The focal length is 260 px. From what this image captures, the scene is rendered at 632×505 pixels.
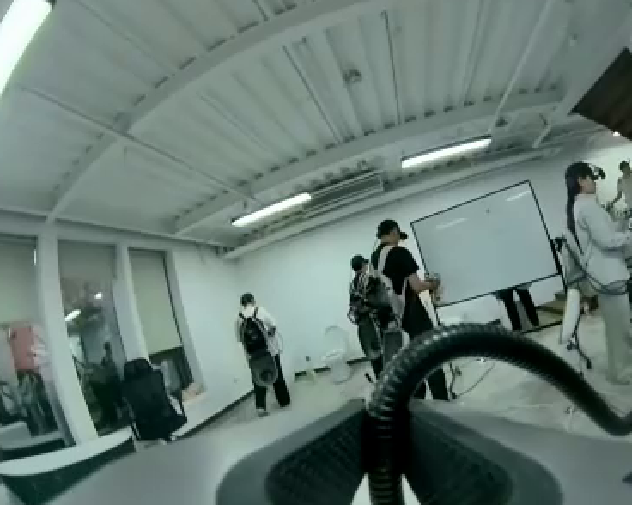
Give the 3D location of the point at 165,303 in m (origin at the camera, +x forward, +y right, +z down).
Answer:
(3.455, -2.083, 0.654)

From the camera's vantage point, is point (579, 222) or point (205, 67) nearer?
point (579, 222)

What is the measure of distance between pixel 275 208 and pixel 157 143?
5.141ft

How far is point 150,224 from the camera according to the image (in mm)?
3242

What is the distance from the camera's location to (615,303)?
2.710ft

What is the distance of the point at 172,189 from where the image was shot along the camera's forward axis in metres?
2.84

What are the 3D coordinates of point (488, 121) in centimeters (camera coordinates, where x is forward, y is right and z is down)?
(251.7, 199.4, -167.5)

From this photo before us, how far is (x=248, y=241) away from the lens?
15.160 ft

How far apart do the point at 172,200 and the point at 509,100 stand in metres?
4.00

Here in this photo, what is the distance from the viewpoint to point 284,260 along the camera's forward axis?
4.47m

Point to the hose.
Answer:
(388,469)

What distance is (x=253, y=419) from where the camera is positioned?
264.6cm

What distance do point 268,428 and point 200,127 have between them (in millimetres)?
2853

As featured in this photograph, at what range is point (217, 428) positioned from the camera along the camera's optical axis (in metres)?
2.85

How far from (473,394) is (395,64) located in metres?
2.79

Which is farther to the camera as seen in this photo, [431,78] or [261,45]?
[431,78]

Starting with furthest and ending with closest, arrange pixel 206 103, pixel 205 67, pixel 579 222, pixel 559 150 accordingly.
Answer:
pixel 559 150 > pixel 206 103 > pixel 205 67 > pixel 579 222

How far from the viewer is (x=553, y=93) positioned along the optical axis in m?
1.91
